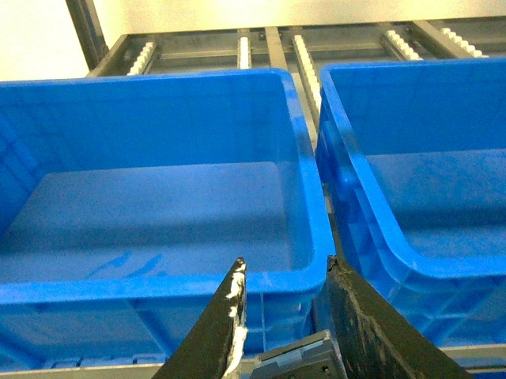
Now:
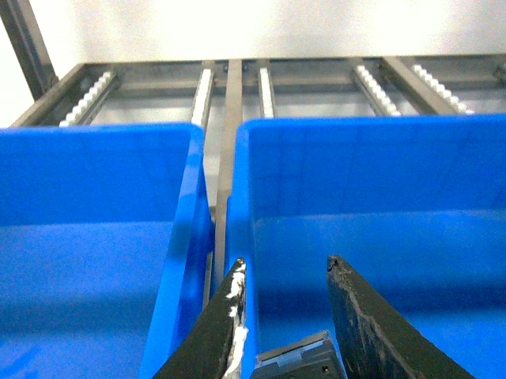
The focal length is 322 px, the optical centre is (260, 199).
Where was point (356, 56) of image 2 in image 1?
[386, 21]
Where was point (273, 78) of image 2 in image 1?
[307, 44]
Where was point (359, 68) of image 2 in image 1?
[389, 32]
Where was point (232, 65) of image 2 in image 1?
[269, 32]
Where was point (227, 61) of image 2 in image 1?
[262, 29]
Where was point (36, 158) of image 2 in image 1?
[144, 103]
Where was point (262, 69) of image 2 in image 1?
[296, 36]
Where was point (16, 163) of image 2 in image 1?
[126, 108]
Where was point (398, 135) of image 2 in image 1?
[454, 76]
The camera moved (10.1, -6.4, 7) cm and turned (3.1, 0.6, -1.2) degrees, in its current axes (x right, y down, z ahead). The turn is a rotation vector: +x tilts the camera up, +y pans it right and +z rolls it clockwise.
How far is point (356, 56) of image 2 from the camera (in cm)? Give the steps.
Same point in image 1: (386, 21)
Lens distortion: small
With the camera's turn undone = (386, 21) rotated by (-3.1, -0.6, 1.2) degrees = (382, 46)
Parallax in x = 382 − 356 = 26 px
Pixels from centre = 382 − 260 = 122 px
Depth = (focal length × move right − pixels from centre × move ahead) ÷ parallax = (322 × 10.1 − 122 × 7) ÷ 26 = (3252.2 − 854) ÷ 26 = 2398.2 ÷ 26 = 92.2 cm
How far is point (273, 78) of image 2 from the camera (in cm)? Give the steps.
Same point in image 1: (307, 44)
Lens distortion: small
With the camera's turn undone = (307, 44) rotated by (-3.1, -0.6, 1.2) degrees = (305, 66)
Parallax in x = 305 − 273 = 32 px
Pixels from centre = 305 − 260 = 45 px
Depth = (focal length × move right − pixels from centre × move ahead) ÷ parallax = (322 × 10.1 − 45 × 7) ÷ 32 = (3252.2 − 315) ÷ 32 = 2937.2 ÷ 32 = 91.8 cm
